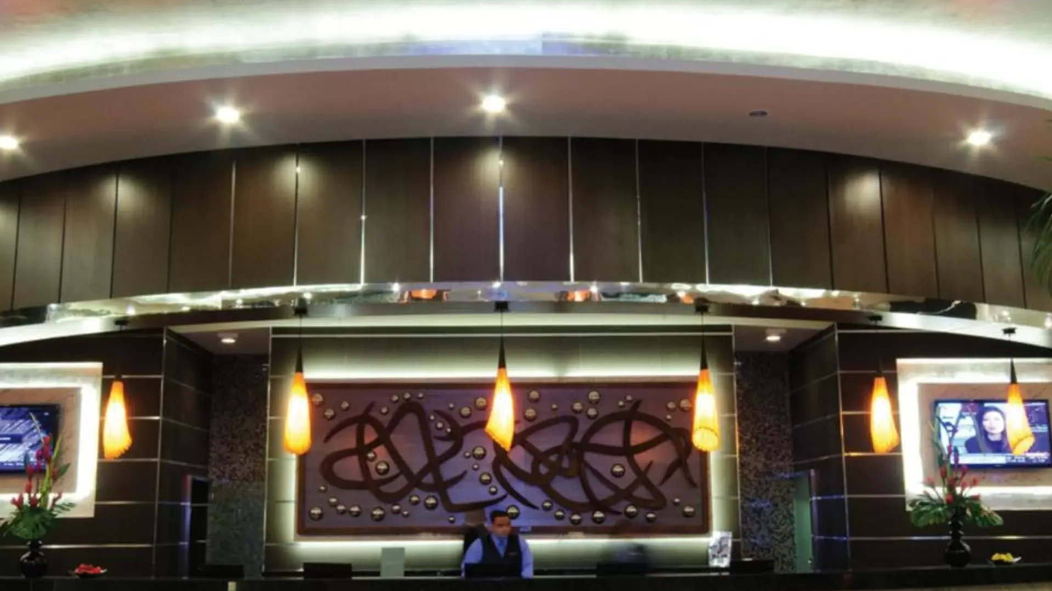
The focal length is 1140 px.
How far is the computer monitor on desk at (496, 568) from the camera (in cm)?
763.3
